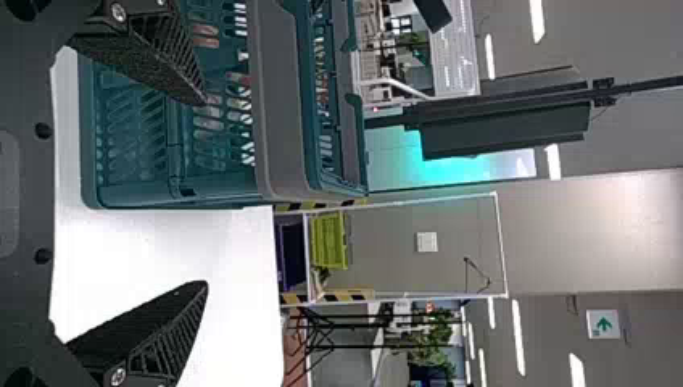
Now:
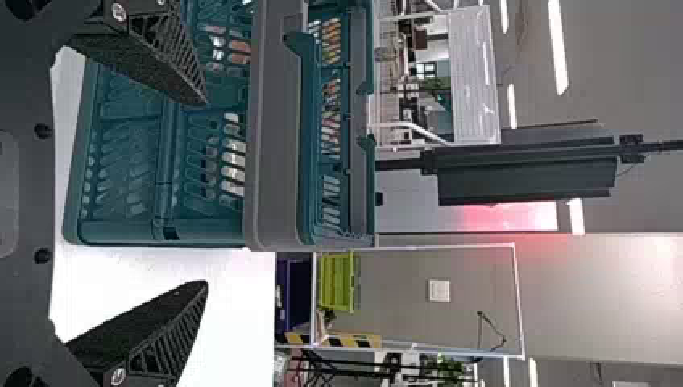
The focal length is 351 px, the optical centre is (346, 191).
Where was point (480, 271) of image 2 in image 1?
[465, 221]
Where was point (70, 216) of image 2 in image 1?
[87, 183]
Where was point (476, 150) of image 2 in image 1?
[456, 103]
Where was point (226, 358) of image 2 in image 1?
[238, 310]
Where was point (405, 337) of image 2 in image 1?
[397, 288]
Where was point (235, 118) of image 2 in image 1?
[236, 78]
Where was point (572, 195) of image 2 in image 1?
[549, 141]
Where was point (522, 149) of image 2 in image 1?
[501, 98]
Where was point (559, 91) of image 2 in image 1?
[536, 38]
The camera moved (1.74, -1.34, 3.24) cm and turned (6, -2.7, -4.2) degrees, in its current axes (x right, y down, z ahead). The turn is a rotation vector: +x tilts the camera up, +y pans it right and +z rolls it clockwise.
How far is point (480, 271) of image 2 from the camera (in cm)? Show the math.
Same point in image 1: (465, 221)
Lens distortion: small
Corrected for the turn = (465, 221) rotated by (-6, 2.7, 4.2) degrees = (482, 269)
Disparity in x = 482 - 480 = 2 px, too small to triangulate
Estimated depth: about 212.7 cm
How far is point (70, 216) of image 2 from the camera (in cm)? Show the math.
Same point in image 1: (87, 183)
Lens distortion: small
Corrected for the turn = (87, 183) rotated by (-6, 2.7, 4.2) degrees = (112, 202)
Disparity in x = 112 - 70 = 42 px
Pixels from centre = 112 - 346 = -234 px
Depth = (focal length * move right - pixels from centre * move ahead) / disparity = (351 * 1.74 - (-234) * 3.24) / 42 = (610.74 - (-758.16)) / 42 = 1368.9 / 42 = 32.6 cm
